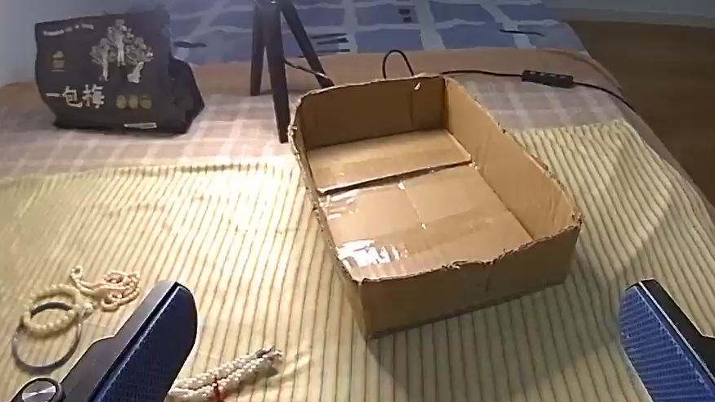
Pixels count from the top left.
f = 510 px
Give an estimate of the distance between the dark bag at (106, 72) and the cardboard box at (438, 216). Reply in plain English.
The distance separating the dark bag at (106, 72) and the cardboard box at (438, 216) is roughly 43.6 cm.
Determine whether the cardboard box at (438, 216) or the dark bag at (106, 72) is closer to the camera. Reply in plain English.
Of the cardboard box at (438, 216) and the dark bag at (106, 72), nearest the camera position is the cardboard box.
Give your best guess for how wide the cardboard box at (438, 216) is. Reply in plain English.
The cardboard box at (438, 216) is roughly 18.7 cm across.
